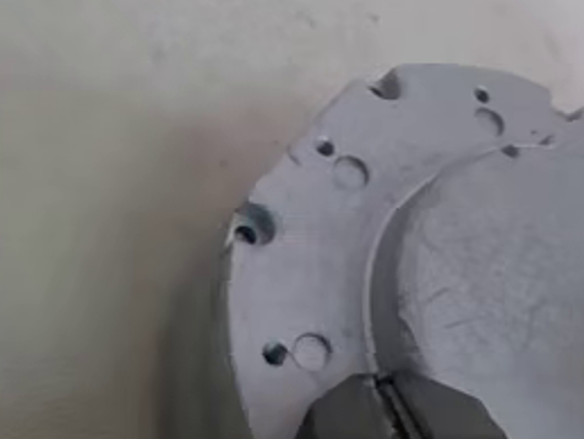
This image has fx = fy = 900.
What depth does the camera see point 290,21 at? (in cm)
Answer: Roughly 18.6 cm from the viewpoint.
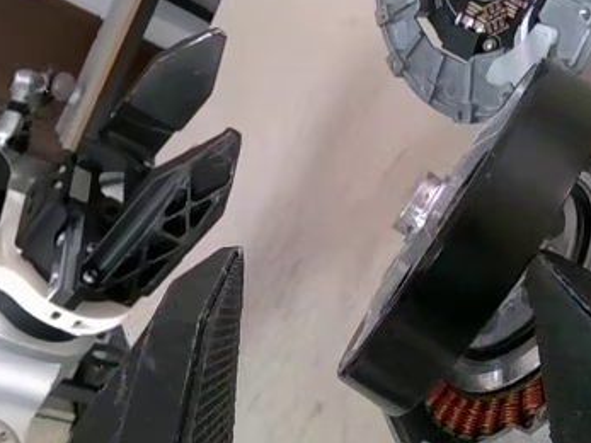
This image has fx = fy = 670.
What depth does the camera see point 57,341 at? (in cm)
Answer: Roughly 27.3 cm from the viewpoint.
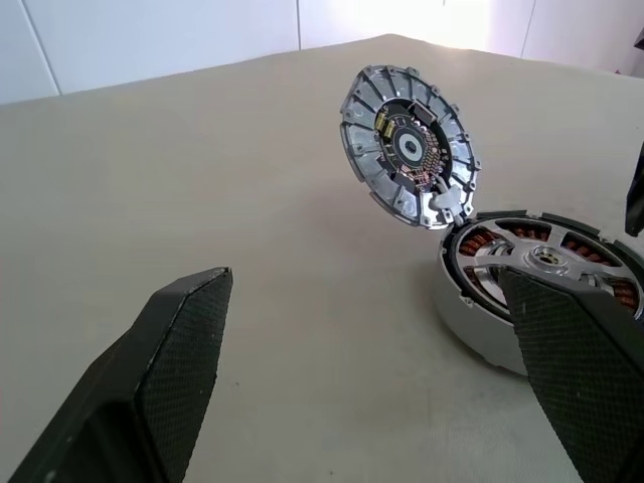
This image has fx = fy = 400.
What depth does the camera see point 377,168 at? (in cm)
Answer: Roughly 19.5 cm from the viewpoint.
